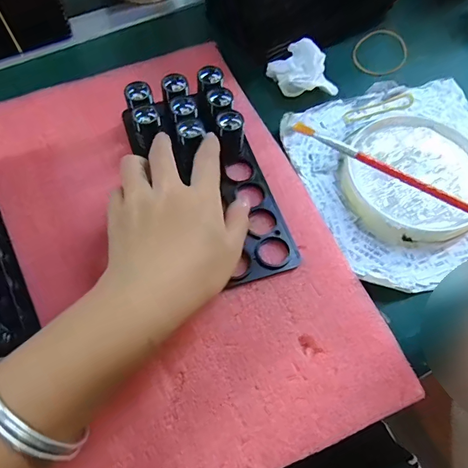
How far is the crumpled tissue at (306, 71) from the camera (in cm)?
36.3
